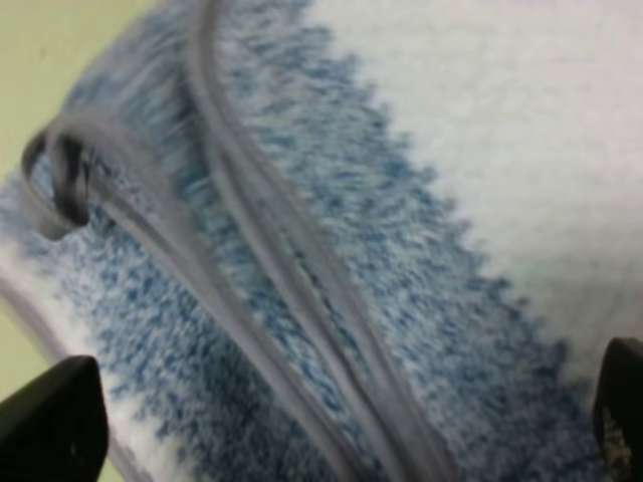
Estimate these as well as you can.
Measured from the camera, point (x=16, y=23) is 8.2 inches away.
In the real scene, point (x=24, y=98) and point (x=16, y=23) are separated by 1.0 inches, point to point.
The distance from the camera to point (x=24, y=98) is 8.2 inches.
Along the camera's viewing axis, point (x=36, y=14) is 8.2 inches out.
